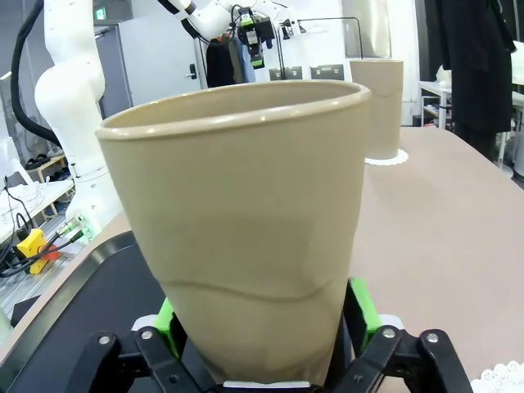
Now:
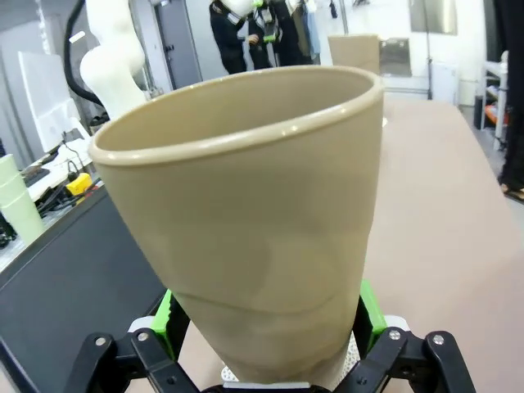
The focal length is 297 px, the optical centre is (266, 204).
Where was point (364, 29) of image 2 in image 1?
[299, 56]
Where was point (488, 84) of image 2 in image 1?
[426, 103]
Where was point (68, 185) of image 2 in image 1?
[19, 245]
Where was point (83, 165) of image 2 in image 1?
[30, 217]
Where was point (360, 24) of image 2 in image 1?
[295, 52]
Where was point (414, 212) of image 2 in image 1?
[510, 247]
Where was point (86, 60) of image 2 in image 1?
[42, 81]
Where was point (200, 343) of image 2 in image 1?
out of view
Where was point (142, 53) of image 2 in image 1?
[102, 77]
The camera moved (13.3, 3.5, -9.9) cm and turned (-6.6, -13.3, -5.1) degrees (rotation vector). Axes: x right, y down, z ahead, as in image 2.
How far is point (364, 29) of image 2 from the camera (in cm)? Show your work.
In image 1: (299, 56)
Lens distortion: too large to triangulate
Depth by eye ≈ 302.1 cm
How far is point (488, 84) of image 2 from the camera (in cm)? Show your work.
In image 1: (426, 103)
Lens distortion: too large to triangulate
Depth by eye ≈ 216.9 cm
